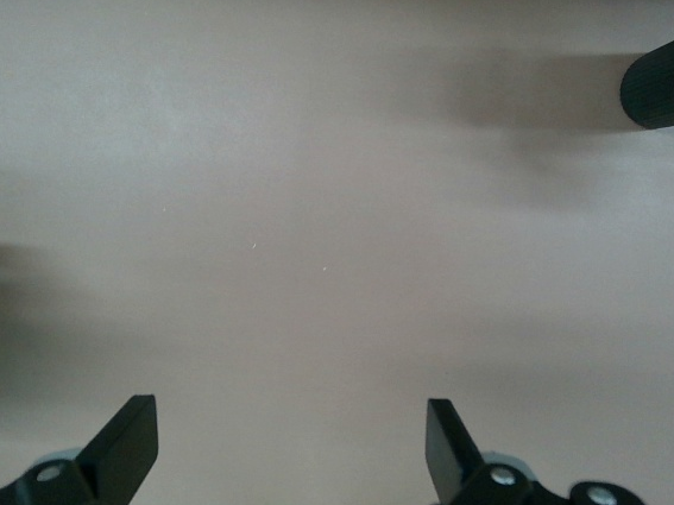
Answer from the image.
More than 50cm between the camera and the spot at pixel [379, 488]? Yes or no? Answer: Yes.
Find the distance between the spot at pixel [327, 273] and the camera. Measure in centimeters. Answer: About 62.1cm.
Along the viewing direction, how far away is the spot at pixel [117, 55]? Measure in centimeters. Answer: It's 58.8cm away.
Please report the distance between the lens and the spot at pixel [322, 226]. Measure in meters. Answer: The spot at pixel [322, 226] sits about 0.612m away.
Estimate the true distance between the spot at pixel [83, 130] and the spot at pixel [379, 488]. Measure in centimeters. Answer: Around 64.4cm, point to point.
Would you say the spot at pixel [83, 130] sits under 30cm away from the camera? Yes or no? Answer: No.
